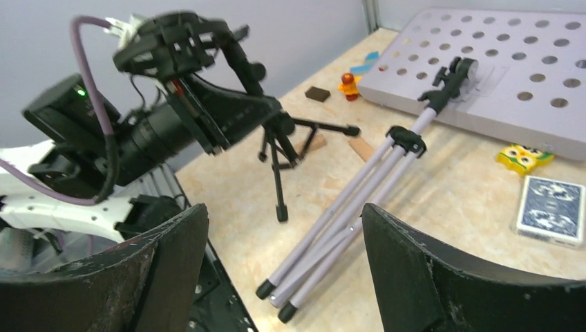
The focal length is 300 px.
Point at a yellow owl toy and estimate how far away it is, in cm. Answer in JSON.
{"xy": [522, 158], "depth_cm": 44.5}
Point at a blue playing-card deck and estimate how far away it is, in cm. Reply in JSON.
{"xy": [550, 220], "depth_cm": 37.8}
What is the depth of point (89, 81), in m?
0.281
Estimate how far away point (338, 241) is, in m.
0.412
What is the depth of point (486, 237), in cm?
40.7
